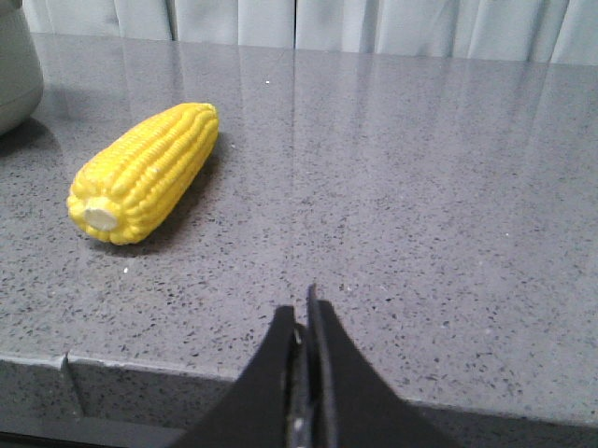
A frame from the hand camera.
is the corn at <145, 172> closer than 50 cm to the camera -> yes
